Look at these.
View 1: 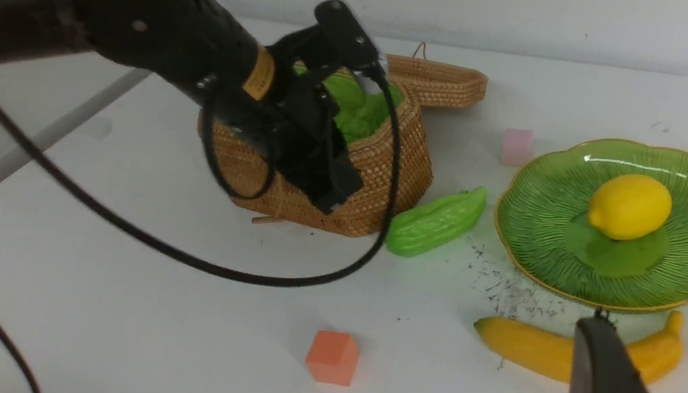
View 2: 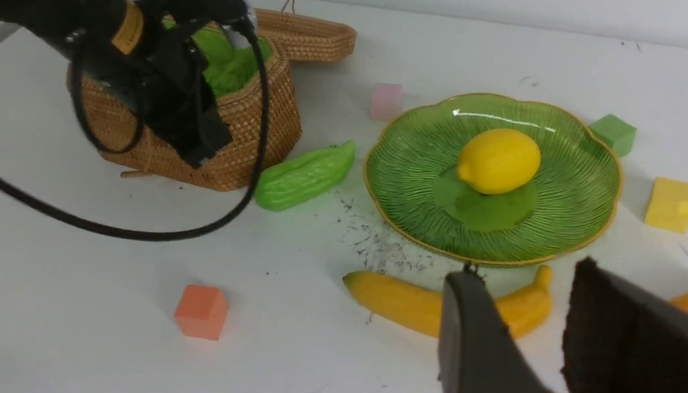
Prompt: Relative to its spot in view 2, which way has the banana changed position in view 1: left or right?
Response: right

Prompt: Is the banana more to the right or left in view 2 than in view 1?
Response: left

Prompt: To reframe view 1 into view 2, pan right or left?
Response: right

